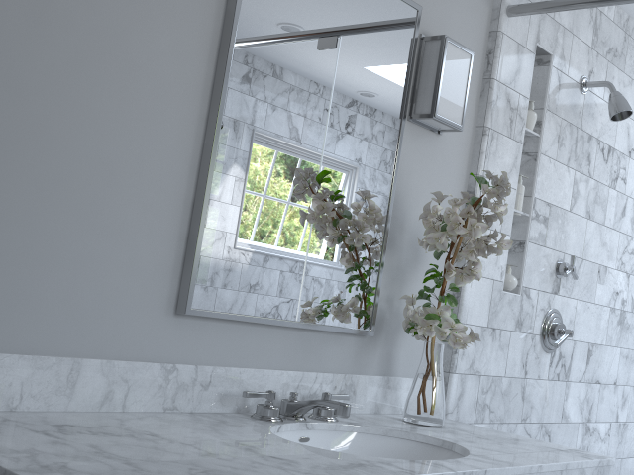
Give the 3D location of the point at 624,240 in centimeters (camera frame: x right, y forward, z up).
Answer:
(217, 611, -2)

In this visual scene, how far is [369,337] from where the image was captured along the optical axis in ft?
8.32

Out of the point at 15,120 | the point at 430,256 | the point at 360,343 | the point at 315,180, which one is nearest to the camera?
the point at 15,120

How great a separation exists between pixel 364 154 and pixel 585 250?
3.95 meters

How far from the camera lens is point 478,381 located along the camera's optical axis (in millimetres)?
5439

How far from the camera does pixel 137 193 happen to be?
75.4 inches

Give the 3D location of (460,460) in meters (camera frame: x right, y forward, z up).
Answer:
(0.31, 1.90, -0.49)

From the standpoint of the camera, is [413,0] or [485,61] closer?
[413,0]

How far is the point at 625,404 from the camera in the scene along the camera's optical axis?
5.64 metres

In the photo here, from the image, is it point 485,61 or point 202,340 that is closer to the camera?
point 202,340

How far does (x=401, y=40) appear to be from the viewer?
252cm

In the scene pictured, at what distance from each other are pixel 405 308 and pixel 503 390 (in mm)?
3086

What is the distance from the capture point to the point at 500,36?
2880 mm

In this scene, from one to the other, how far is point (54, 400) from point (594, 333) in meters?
4.59

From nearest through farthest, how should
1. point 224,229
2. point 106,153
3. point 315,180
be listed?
point 106,153 < point 224,229 < point 315,180

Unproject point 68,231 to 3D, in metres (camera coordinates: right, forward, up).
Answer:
(-0.50, 1.80, 0.01)

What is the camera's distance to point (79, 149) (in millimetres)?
1807

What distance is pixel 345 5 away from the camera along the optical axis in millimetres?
2329

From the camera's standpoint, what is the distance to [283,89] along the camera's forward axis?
7.16 ft

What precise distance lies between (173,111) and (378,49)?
0.72 metres

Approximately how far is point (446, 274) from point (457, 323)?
0.50 feet

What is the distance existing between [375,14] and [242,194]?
27.4 inches

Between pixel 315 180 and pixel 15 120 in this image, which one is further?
pixel 315 180
